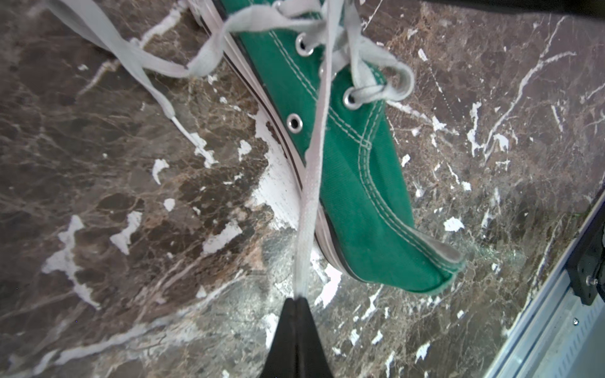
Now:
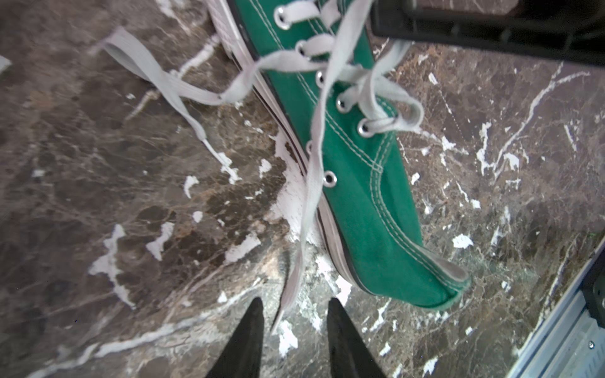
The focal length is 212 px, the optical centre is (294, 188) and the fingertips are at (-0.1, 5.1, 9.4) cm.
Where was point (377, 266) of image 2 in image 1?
[367, 251]
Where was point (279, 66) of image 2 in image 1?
[252, 26]
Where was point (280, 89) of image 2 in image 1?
[255, 56]
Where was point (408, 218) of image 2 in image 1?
[399, 199]
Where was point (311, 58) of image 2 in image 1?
[290, 17]
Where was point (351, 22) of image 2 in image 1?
out of view
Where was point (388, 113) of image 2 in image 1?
[377, 80]
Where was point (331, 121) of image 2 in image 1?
[313, 93]
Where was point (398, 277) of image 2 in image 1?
[389, 262]
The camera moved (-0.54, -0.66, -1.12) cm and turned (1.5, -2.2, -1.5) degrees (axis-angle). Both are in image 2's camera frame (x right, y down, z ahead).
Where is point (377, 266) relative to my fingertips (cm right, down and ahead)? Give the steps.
In image 1: (367, 251)
Lens distortion: small
With the camera's turn undone = (367, 251) rotated by (-1.5, 2.2, 1.5) degrees = (375, 260)
Shift in y = 260 - 266 = -6 px, too small to triangulate
Depth ~ 11.9 cm
Right of the camera ~ 4.7 cm
Down from the camera ~ 4.1 cm
Offset = (right, down, depth) - fingertips = (4.7, 4.1, 11.9) - (-0.1, 5.1, 9.4) = (4.8, -1.0, 2.5) cm
If I closed now, would that point be between the fingertips? no
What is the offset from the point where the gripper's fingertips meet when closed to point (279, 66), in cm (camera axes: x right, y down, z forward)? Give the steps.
In image 1: (252, 26)
Lens distortion: small
With the camera's turn undone = (252, 26) rotated by (-1.5, 2.2, 1.5) degrees = (265, 35)
Shift in y = 35 - 66 = -31 px
Pixels from centre = 35 - 188 = -153 px
Depth = (focal length * move down - pixels from centre * move ahead) / shift = (212 * (-0.66) - (-153) * (-1.12)) / (-31) = (-139.92 - 171.36) / (-31) = -311.28 / (-31) = 10.0 cm
Right of the camera ~ -0.7 cm
Down from the camera ~ -5.4 cm
Offset = (right, down, depth) - fingertips = (-0.7, -5.4, 10.0) - (-0.1, 5.1, 9.4) = (-0.6, -10.5, 0.6) cm
If I closed now, would that point be between the fingertips? no
